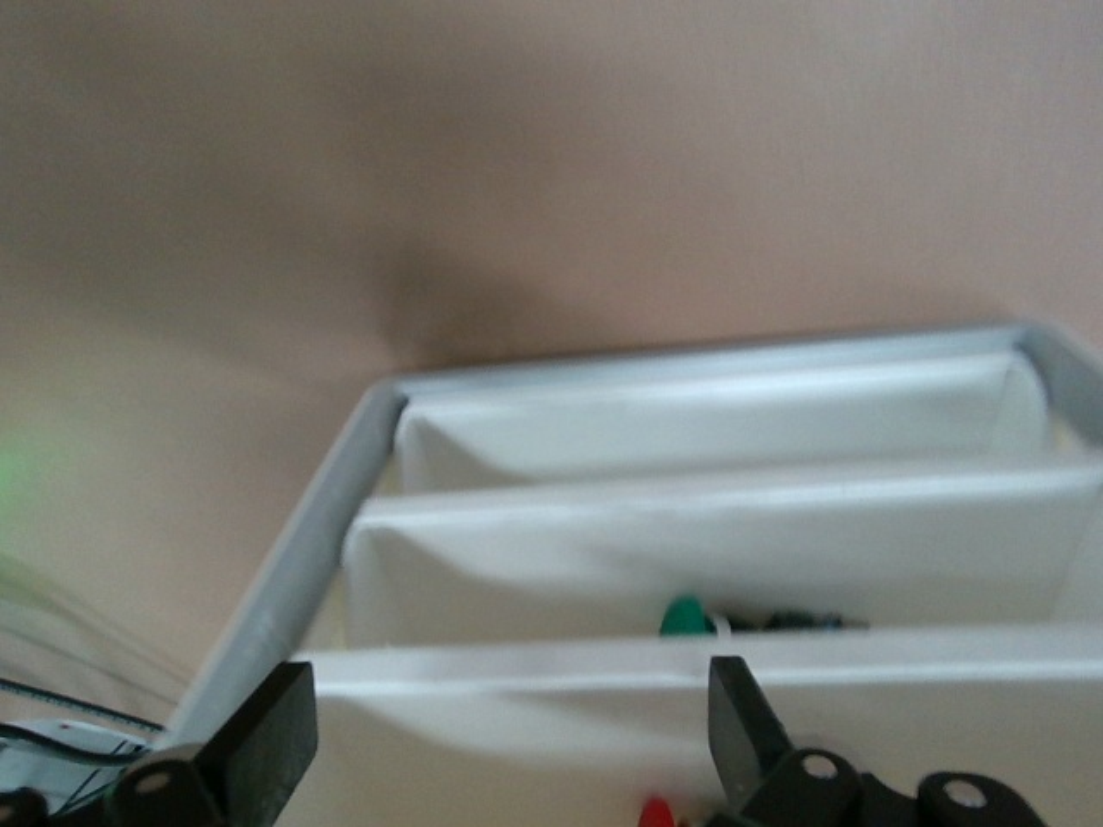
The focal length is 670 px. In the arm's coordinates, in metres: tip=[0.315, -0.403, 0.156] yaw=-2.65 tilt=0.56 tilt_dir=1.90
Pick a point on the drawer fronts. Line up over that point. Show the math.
Drawer fronts: at (690, 691)
Where the gripper would land: (568, 342)
Offset right in the image: about 0.043 m
Offset up in the image: about -0.008 m
Image right, in the arm's axes = (cos(yaw), sin(yaw)) = (cos(-2.65), sin(-2.65)) = (-0.882, -0.472)
Image up, in the arm's axes = (-sin(yaw), cos(yaw)) = (0.472, -0.882)
Move = offset right * image right + offset up * image up = 0.043 * (-0.882, -0.472) + (-0.008) * (0.472, -0.882) = (-0.042, -0.013) m
New position = tip + move = (0.315, -0.403) + (-0.042, -0.013) = (0.273, -0.416) m
Distance to move = sqrt((-0.042)^2 + (-0.013)^2) = 0.044 m
Lined up to begin with (within 0.02 m)? 0.044 >= 0.02, so no
